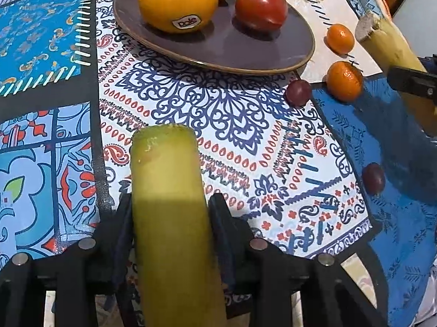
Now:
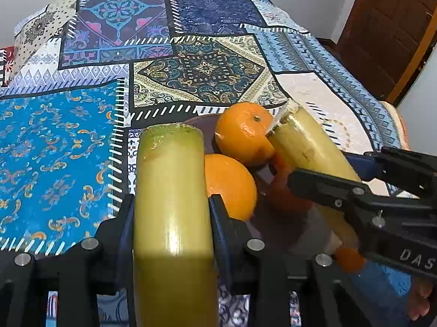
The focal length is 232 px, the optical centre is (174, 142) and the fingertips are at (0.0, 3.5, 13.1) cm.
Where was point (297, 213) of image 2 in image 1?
[270, 25]
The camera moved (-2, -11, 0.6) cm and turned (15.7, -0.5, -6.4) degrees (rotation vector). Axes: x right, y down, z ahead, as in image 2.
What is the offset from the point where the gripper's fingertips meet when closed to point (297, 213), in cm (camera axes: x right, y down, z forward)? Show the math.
Same point in image 1: (270, 25)
Lens distortion: too large to triangulate
Depth: about 18.2 cm
Right of the camera: about 11.1 cm
Down from the camera: about 6.5 cm
Offset = (right, down, depth) - fingertips = (11.1, 6.5, 18.2) - (0.0, 3.5, 13.1) = (11.1, 3.0, 5.1) cm
Would closing now pinch that exact spot? no
